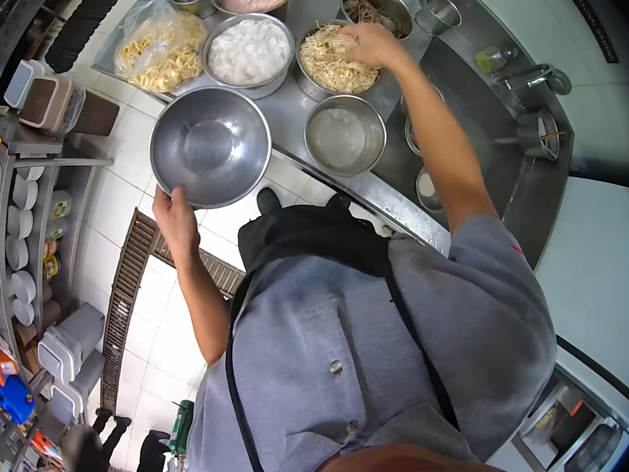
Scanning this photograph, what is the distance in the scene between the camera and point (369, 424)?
13.7 centimetres

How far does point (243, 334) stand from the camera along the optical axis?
249 millimetres

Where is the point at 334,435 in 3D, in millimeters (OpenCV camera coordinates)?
(17, 143, 139)

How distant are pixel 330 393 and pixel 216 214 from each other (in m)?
1.278

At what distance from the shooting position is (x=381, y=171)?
793 millimetres

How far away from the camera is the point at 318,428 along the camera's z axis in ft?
0.481

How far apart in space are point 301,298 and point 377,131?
1.206 feet

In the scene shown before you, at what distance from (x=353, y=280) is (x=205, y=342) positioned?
0.284 m

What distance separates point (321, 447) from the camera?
123 millimetres

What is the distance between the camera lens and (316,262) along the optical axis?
0.320 metres

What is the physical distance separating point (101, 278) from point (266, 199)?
4.215 feet

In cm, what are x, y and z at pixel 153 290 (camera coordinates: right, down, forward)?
(-101.6, 34.3, 133.9)

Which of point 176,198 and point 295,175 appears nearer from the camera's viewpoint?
point 176,198

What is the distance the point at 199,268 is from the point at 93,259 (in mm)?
1540

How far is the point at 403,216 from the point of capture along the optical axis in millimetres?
610

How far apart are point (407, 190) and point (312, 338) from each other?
682 mm

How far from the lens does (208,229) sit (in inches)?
51.13

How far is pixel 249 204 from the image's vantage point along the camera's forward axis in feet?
4.227

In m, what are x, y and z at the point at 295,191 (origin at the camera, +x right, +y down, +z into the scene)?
(-0.099, -0.236, 1.337)
